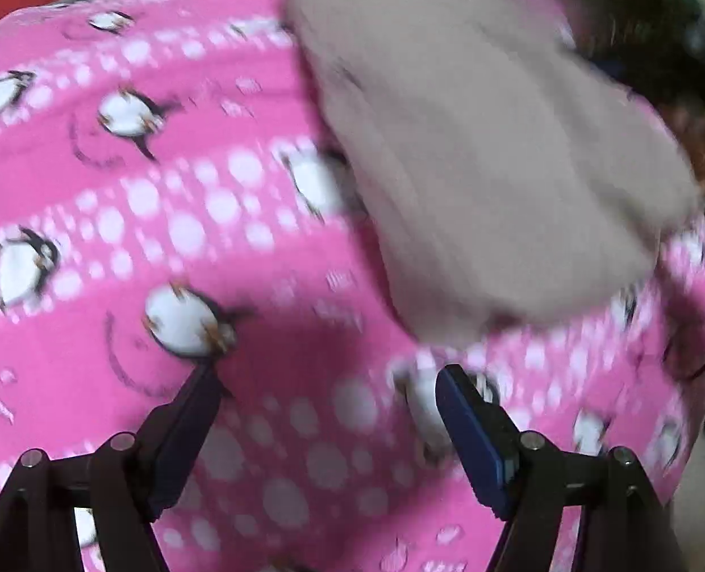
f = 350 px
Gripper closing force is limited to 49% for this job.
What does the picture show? Two dark gripper fingers are over pink fabric printed with penguins and pale dots, with a greyish-brown cloth lying on it.
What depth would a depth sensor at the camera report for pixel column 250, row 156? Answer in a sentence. The distance between the lens and pixel column 250, row 156 is 7.2 in.
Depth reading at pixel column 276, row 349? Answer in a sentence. In camera coordinates, pixel column 276, row 349 has a depth of 5.9 in.
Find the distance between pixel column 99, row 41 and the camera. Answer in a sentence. The distance between the camera and pixel column 99, row 41 comes out to 6.3 in.
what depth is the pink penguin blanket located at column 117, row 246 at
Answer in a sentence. From the viewpoint of this photo, the pink penguin blanket located at column 117, row 246 is 6.0 in away.
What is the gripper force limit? 49%
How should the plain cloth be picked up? Pinch it gently by an edge, without catching the fabric underneath.
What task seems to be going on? Probably picking up or folding cloth
